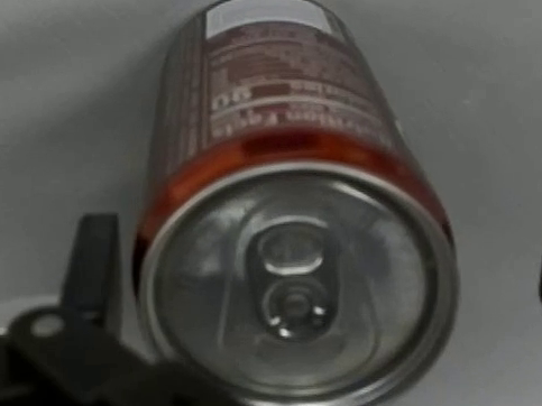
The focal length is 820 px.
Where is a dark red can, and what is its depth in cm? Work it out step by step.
Location: (294, 264)
Edge pixels: (138, 286), (406, 145)
Size in the image = √((406 - 138)² + (286 - 145)²) = 303 px
Physical size ≈ 5.1 cm
Distance = focal length × physical size / size in the image = 820 × 5.1 / 303 = 13.8 cm
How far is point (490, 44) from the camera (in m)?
0.23
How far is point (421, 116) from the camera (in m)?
0.23
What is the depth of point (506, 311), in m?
0.26
